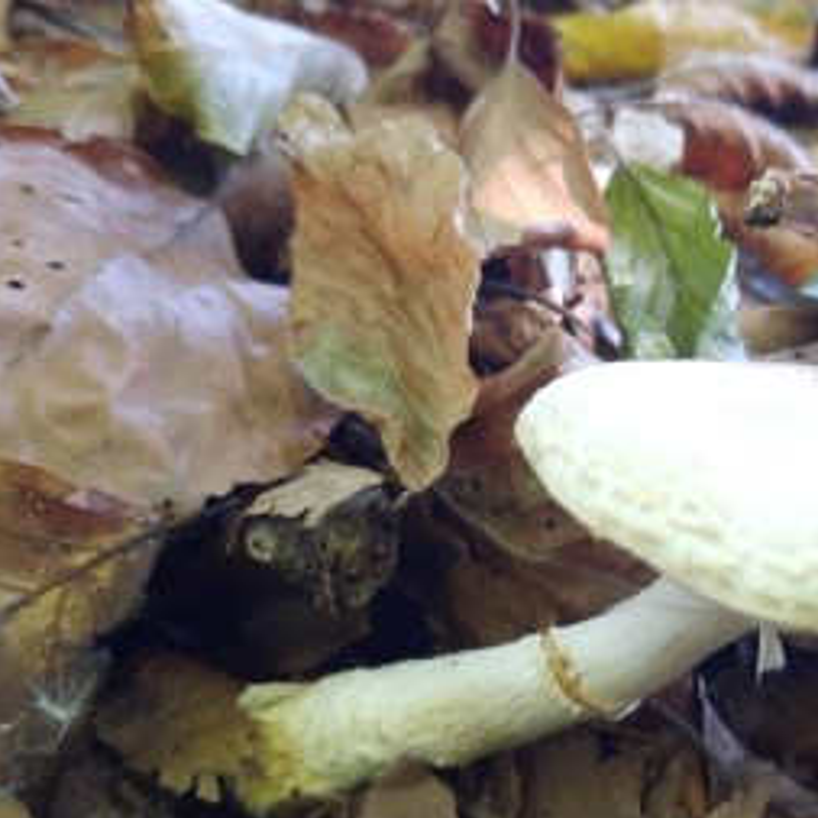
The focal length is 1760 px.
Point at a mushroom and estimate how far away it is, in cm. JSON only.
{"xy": [716, 551], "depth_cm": 16.7}
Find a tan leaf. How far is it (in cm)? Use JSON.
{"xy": [50, 321], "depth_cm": 21.1}
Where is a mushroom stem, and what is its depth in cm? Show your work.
Location: (473, 696)
Edges: (240, 780), (745, 619)
Size in the image = √((745 − 240)² + (780 − 619)²) = 530 px
Real size ≈ 6.3 cm
Distance from the camera = focal length × real size / size in the image = 1760 × 6.3 / 530 = 20.9 cm
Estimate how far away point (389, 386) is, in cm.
21.1
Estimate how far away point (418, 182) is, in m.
0.206
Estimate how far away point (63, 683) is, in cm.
19.8
